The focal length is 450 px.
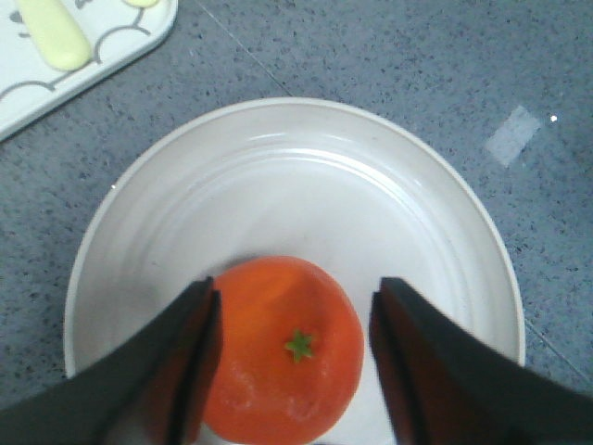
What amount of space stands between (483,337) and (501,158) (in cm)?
10.6

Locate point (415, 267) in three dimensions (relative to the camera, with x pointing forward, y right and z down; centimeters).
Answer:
(23.3, 6.0, 3.3)

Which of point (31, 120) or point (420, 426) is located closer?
point (420, 426)

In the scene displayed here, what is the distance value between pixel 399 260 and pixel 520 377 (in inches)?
6.32

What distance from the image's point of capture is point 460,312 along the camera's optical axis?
0.740 ft

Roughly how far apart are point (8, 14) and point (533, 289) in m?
0.299

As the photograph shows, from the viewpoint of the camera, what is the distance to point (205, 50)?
24.2cm

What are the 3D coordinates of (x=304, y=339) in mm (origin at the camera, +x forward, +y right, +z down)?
(150, 2, 45)

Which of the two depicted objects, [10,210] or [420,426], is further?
[10,210]

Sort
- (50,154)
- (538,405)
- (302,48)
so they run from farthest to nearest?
1. (302,48)
2. (50,154)
3. (538,405)

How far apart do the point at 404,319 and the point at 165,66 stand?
190 millimetres

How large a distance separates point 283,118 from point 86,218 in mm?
101

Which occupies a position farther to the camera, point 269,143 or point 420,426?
point 269,143

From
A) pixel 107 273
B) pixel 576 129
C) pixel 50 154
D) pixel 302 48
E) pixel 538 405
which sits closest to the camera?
pixel 538 405

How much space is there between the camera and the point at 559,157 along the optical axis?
0.902 ft

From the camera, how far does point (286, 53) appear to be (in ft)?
0.832

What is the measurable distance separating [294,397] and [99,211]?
4.06 inches

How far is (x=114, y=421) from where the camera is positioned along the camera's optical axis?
0.063m

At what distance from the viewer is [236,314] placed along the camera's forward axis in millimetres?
153

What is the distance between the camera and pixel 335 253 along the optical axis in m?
0.226

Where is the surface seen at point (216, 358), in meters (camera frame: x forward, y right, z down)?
(0.120, -0.021, 0.041)

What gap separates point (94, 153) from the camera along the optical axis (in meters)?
0.213

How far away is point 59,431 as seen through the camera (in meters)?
0.060
